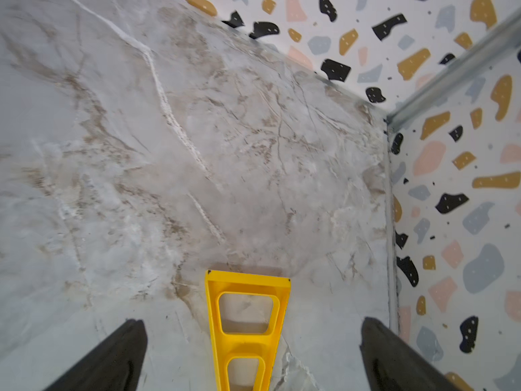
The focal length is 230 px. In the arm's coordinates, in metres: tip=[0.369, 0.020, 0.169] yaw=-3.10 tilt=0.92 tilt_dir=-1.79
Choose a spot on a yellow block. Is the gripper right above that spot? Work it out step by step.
Yellow block: pixel (232, 346)
Spot straight below the gripper: (204, 316)
Error right in the image ~ 0.029 m
Error up in the image ~ -0.024 m
Image right, in the arm's axes = (cos(yaw), sin(yaw)) = (cos(-3.10), sin(-3.10)) = (-0.999, -0.042)
Image up, in the arm's axes = (-sin(yaw), cos(yaw)) = (0.042, -0.999)
Move = error right * image right + error up * image up = 0.029 * (-0.999, -0.042) + (-0.024) * (0.042, -0.999) = (-0.030, 0.023) m
New position = tip + move = (0.369, 0.020) + (-0.030, 0.023) = (0.339, 0.043) m
Length of the move = sqrt((-0.030)**2 + 0.023**2) = 0.038 m
Lined up (within 0.02 m)? 0.038 >= 0.02, so no
